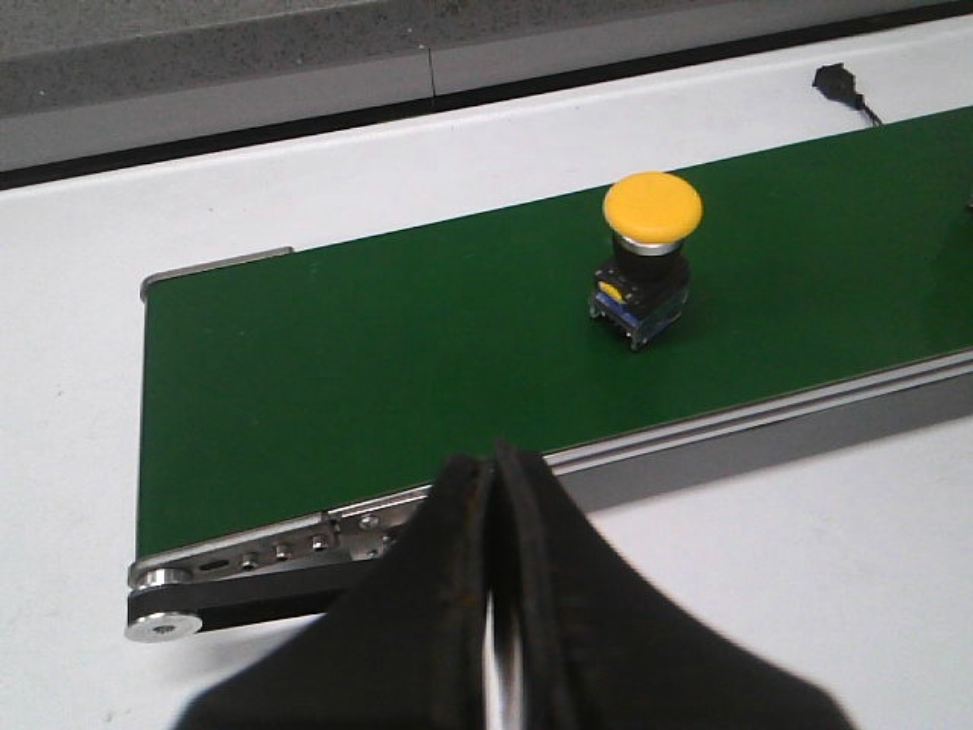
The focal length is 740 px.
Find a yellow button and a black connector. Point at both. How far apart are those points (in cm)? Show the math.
Yellow button: pixel (649, 206), depth ≈ 29.0 cm
Black connector: pixel (832, 79), depth ≈ 54.0 cm
Offset in the image plane ≈ 22.7 cm
Depth offset = 54.0 - 29.0 = 25.0 cm
Distance = √(offset in the image plane² + depth offset²) = √(22.7² + 25.0²) = 33.8 cm
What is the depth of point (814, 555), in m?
0.35
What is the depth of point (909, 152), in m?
0.41
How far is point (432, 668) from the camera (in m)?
0.06
